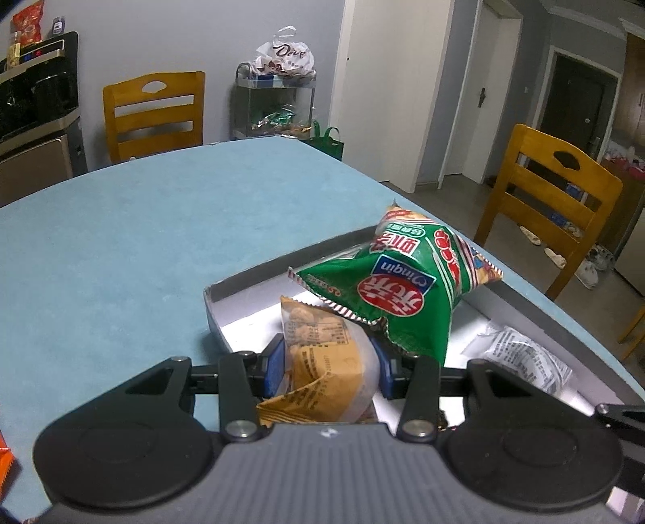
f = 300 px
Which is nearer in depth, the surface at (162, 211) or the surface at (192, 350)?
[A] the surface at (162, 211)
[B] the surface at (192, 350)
[B]
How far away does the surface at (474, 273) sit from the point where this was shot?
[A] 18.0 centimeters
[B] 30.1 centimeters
[A]
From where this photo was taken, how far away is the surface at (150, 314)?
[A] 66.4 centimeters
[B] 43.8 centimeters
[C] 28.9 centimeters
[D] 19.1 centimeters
[D]
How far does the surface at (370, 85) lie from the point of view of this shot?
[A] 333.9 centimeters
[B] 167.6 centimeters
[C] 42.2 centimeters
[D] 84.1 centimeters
[B]
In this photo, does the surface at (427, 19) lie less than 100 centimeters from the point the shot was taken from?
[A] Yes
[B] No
[B]
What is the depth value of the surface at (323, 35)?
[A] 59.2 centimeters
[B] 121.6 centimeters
[B]
